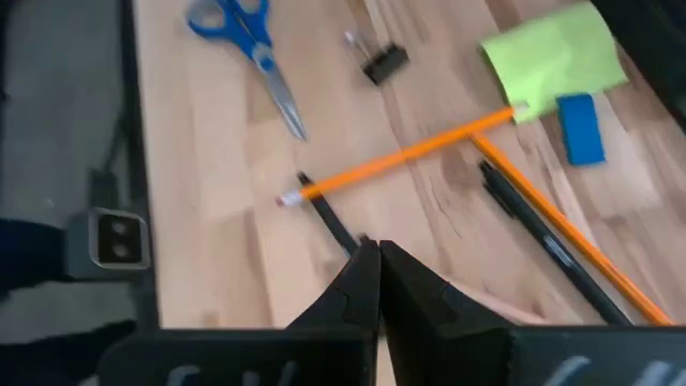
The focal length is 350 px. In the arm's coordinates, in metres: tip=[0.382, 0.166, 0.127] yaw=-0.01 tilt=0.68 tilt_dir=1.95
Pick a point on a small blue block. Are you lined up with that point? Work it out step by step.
Small blue block: at (584, 149)
Going straight down, the gripper lands at: (425, 271)
Offset right in the picture ≈ 0.105 m
Offset up in the picture ≈ 0.075 m
Picture right, in the arm's axes = (cos(yaw), sin(yaw)) = (cos(-0.01), sin(-0.01)) = (1.000, -0.010)
Picture up, in the arm's axes = (-sin(yaw), cos(yaw)) = (0.010, 1.000)
Move = offset right * picture right + offset up * picture up = 0.105 * (1.000, -0.010) + 0.075 * (0.010, 1.000) = (0.106, 0.074) m
New position = tip + move = (0.382, 0.166) + (0.106, 0.074) = (0.488, 0.240) m
Distance to move = sqrt(0.106^2 + 0.074^2) = 0.129 m
Lined up (within 0.02 m)? 0.129 >= 0.02, so no
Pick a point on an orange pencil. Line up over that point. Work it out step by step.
Orange pencil: at (458, 133)
Going straight down, the gripper lands at: (425, 271)
Offset right in the picture ≈ 0.028 m
Offset up in the picture ≈ 0.092 m
Picture right, in the arm's axes = (cos(yaw), sin(yaw)) = (cos(-0.01), sin(-0.01)) = (1.000, -0.010)
Picture up, in the arm's axes = (-sin(yaw), cos(yaw)) = (0.010, 1.000)
Move = offset right * picture right + offset up * picture up = 0.028 * (1.000, -0.010) + 0.092 * (0.010, 1.000) = (0.029, 0.092) m
New position = tip + move = (0.382, 0.166) + (0.029, 0.092) = (0.411, 0.258) m
Distance to move = sqrt(0.029^2 + 0.092^2) = 0.096 m
Lined up already (within 0.02 m)? 0.096 >= 0.02, so no
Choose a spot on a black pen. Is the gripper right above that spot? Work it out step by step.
Black pen: at (510, 199)
Going straight down, the gripper lands at: (425, 271)
Offset right in the picture ≈ 0.058 m
Offset up in the picture ≈ 0.045 m
Picture right, in the arm's axes = (cos(yaw), sin(yaw)) = (cos(-0.01), sin(-0.01)) = (1.000, -0.010)
Picture up, in the arm's axes = (-sin(yaw), cos(yaw)) = (0.010, 1.000)
Move = offset right * picture right + offset up * picture up = 0.058 * (1.000, -0.010) + 0.045 * (0.010, 1.000) = (0.058, 0.044) m
New position = tip + move = (0.382, 0.166) + (0.058, 0.044) = (0.440, 0.210) m
Distance to move = sqrt(0.058^2 + 0.044^2) = 0.073 m
Lined up (within 0.02 m)? 0.073 >= 0.02, so no
